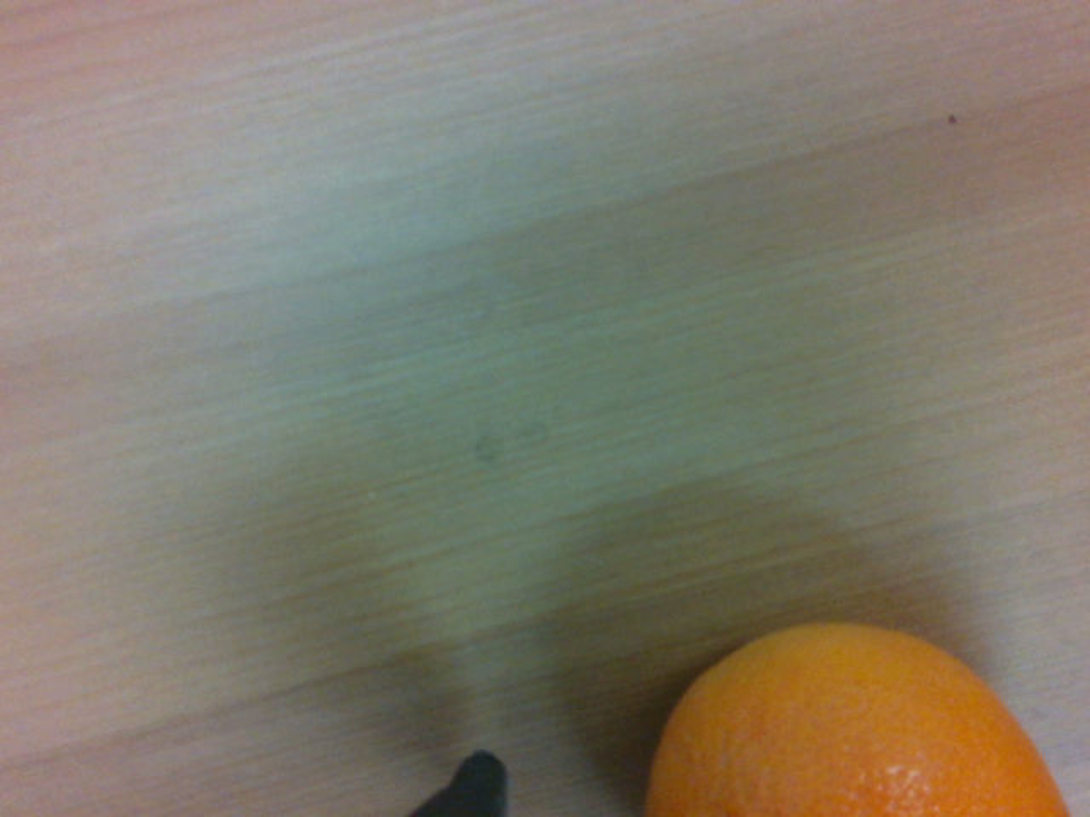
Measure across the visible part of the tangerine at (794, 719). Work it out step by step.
Real size ≈ 3.8 cm
Edge pixels: (668, 719), (1015, 719)
Size in the image = 1015 - 668 = 347 px
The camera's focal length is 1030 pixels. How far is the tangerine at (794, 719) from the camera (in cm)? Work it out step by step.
Distance = focal length · real size / size in the image = 1030 · 3.8 / 347 = 11.3 cm
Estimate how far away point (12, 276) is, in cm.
12.4
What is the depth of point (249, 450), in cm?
12.8
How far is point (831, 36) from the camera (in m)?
0.129
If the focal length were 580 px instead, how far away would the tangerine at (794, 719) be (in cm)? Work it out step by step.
Distance = focal length · real size / size in the image = 580 · 3.8 / 347 = 6.4 cm
